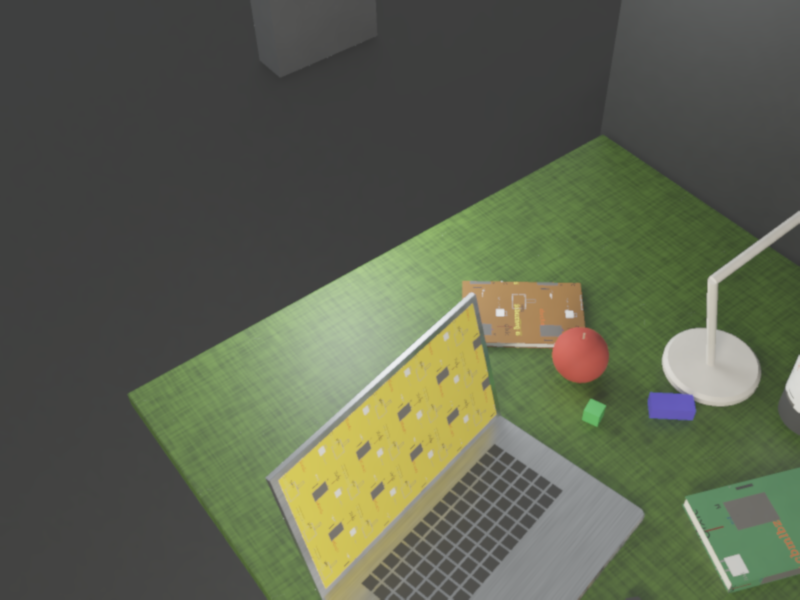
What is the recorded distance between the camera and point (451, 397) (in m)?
1.214

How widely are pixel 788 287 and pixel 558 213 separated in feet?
1.244

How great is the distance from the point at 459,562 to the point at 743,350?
0.530m

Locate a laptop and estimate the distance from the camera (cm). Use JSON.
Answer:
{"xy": [444, 489], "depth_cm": 123.8}

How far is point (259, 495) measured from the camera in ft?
4.111

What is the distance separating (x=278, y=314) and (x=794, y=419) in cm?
75.3

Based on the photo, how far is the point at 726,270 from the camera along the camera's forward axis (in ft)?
3.894

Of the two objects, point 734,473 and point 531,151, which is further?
point 531,151

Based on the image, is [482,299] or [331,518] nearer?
[331,518]

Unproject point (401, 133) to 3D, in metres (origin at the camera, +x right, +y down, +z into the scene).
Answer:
(0.005, -0.552, 3.168)

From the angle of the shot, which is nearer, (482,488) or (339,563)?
(339,563)

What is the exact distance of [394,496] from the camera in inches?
46.74

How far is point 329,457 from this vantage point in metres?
1.072

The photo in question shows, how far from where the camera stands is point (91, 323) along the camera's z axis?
103.71 inches

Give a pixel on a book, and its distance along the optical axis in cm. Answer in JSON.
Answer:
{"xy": [526, 311], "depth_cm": 144.4}

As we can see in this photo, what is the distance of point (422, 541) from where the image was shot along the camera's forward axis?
1188 millimetres

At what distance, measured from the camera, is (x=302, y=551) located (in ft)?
3.570

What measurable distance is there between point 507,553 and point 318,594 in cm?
23.5

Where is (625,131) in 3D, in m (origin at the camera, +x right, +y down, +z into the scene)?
(0.401, -0.300, 1.700)
